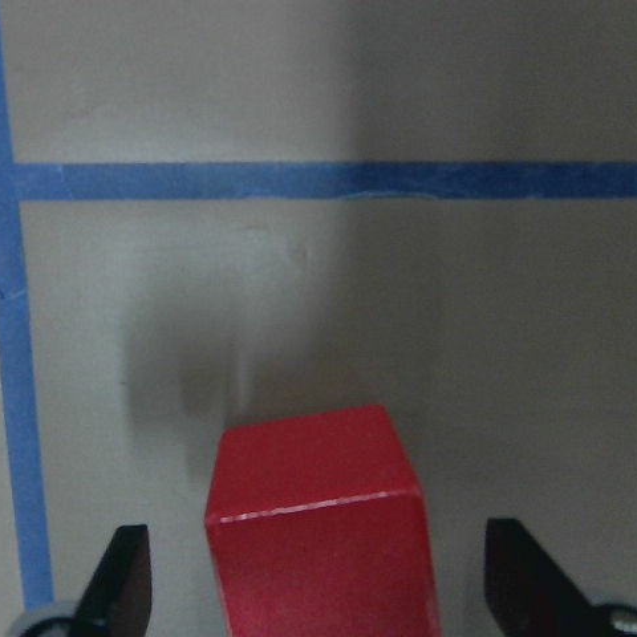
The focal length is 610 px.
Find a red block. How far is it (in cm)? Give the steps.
Position in the image: (317, 530)
Edge pixels: (210, 545), (425, 518)
Span in the image = √((425 - 210)² + (545 - 518)²) = 217 px
Real span ≈ 4.8 cm
Distance = focal length · real span / span in the image = 610 · 4.8 / 217 = 13.5 cm
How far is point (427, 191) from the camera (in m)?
0.17
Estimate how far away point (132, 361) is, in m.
0.18
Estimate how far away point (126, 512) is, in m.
0.19
